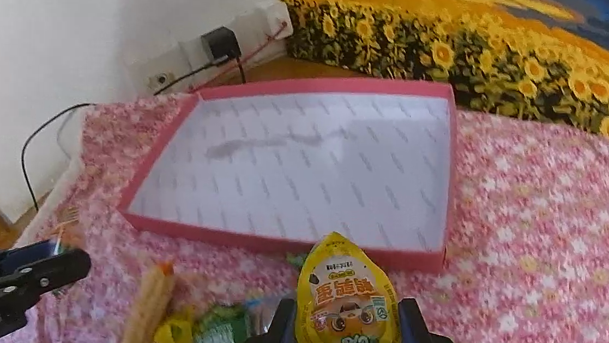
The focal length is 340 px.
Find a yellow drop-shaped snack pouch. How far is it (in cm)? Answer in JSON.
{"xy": [348, 332], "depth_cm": 10.4}
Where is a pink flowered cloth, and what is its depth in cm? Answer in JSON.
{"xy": [596, 270], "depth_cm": 19.5}
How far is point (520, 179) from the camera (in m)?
0.253
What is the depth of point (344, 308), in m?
0.107
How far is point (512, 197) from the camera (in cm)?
24.3
